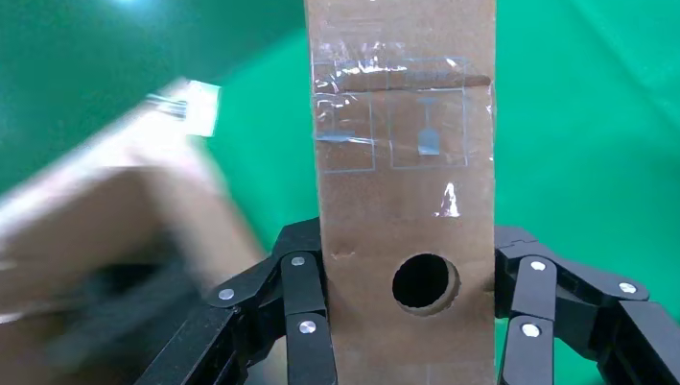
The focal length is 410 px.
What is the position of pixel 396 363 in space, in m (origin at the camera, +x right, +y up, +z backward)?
(0.017, -0.052, -0.124)

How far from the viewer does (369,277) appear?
4.74 inches

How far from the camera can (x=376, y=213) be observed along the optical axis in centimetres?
11.8

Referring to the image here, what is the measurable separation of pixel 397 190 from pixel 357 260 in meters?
0.02

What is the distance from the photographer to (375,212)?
118 mm

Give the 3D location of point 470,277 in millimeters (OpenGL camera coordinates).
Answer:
(39, -25, -120)

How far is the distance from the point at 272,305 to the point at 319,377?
0.03 metres

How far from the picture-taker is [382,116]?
0.12m

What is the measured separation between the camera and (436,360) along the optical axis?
124 millimetres

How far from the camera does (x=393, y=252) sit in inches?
4.70

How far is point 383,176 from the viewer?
11.7 cm

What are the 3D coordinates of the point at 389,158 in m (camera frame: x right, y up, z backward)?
(0.014, 0.010, -0.116)

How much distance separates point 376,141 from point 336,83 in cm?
2.0

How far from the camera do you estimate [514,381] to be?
0.248ft

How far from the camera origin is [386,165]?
11.6cm
